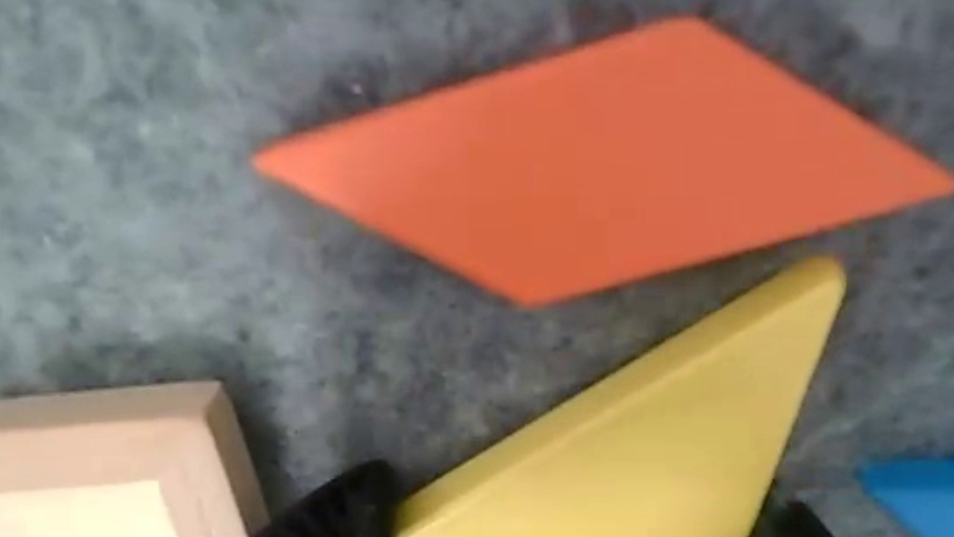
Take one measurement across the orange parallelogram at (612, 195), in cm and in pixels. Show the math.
Actual size ≈ 2.5 cm
Edge pixels: (574, 49), (635, 279)
Size in the image = √((635 − 574)² + (279 − 49)²) = 238 px
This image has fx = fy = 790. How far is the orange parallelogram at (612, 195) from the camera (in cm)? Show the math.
Distance = focal length × actual size / size in the image = 790 × 2.5 / 238 = 8.3 cm
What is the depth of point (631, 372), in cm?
10.2
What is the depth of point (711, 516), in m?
0.111
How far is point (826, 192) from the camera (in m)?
0.085
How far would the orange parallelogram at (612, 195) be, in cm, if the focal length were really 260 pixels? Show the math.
Distance = focal length × actual size / size in the image = 260 × 2.5 / 238 = 2.7 cm
